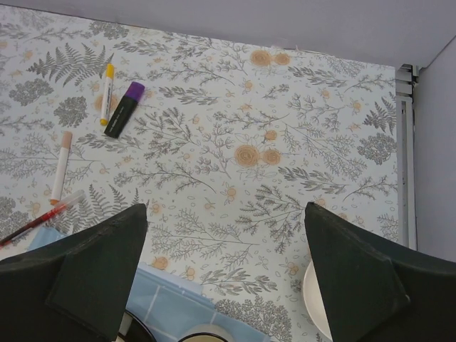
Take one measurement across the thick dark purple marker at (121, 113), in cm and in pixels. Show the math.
Actual size ≈ 10.6 cm
Endpoints: (109, 136), (139, 83)
Size in pixels = √((139 − 109)² + (136 − 83)²) = 61 px
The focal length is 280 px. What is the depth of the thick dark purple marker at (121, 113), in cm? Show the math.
Depth = focal length × actual size / size in pixels = 280 × 10.6 / 61 = 48.7 cm
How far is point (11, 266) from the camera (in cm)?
6.7
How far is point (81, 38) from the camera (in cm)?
53.4
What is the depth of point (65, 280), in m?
0.075
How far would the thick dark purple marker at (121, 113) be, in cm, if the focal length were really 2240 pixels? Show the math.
Depth = focal length × actual size / size in pixels = 2240 × 10.6 / 61 = 389.2 cm
